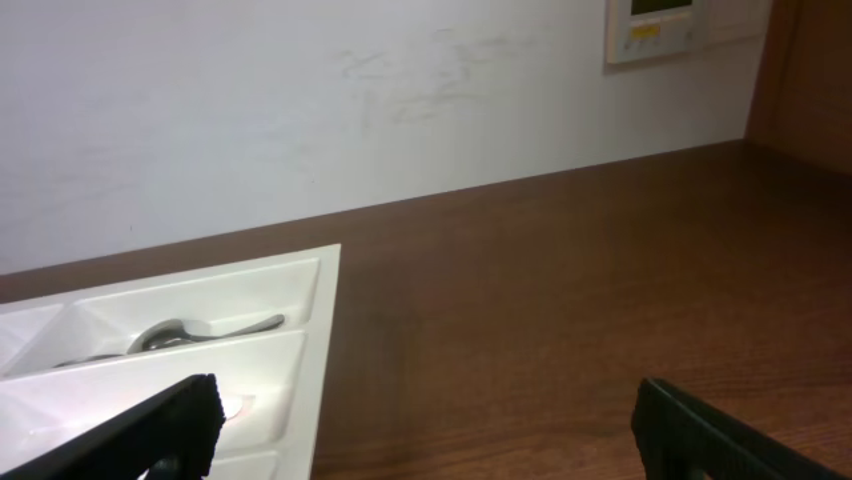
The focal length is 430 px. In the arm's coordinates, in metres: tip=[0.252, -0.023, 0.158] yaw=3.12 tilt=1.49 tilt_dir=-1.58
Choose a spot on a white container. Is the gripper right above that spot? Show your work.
White container: pixel (63, 327)
Spot straight below the gripper: below the image
Offset right in the image ~ -0.355 m
Offset up in the image ~ 0.234 m
Image right, in the arm's axes = (cos(yaw), sin(yaw)) = (cos(3.12), sin(3.12)) = (-1.000, 0.022)
Image up, in the arm's axes = (-sin(yaw), cos(yaw)) = (-0.022, -1.000)
Move = offset right * image right + offset up * image up = -0.355 * (-1.000, 0.022) + 0.234 * (-0.022, -1.000) = (0.350, -0.242) m
New position = tip + move = (0.252, -0.023) + (0.350, -0.242) = (0.602, -0.265) m
Distance to move = sqrt(0.350**2 + (-0.242)**2) = 0.426 m
Lined up (within 0.02 m)? 0.426 >= 0.02, so no
